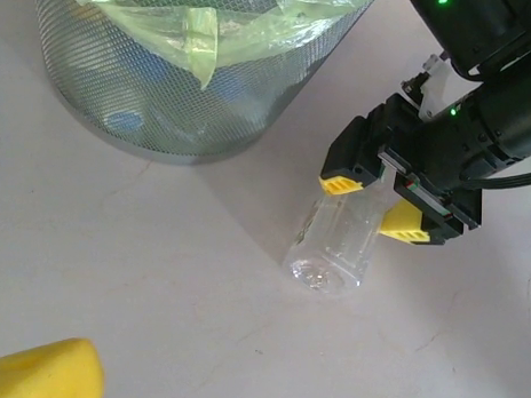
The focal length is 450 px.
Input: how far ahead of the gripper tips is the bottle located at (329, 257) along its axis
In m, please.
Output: 0.240 m
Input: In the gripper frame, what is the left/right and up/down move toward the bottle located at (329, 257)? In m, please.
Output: right by 0.006 m; down by 0.135 m
